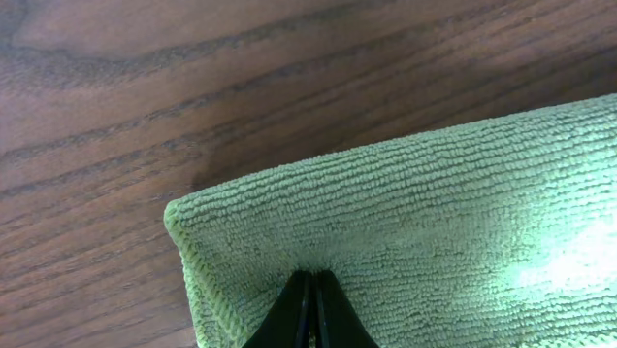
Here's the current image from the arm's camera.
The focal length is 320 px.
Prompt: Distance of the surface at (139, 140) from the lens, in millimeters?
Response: 106

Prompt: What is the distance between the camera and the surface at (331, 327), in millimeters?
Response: 62

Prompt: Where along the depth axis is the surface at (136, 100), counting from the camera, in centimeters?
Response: 10.6

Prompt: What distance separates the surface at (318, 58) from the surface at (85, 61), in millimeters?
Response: 81

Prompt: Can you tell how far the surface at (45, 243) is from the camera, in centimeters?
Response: 11.0

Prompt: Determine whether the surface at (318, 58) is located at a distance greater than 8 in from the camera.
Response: No.

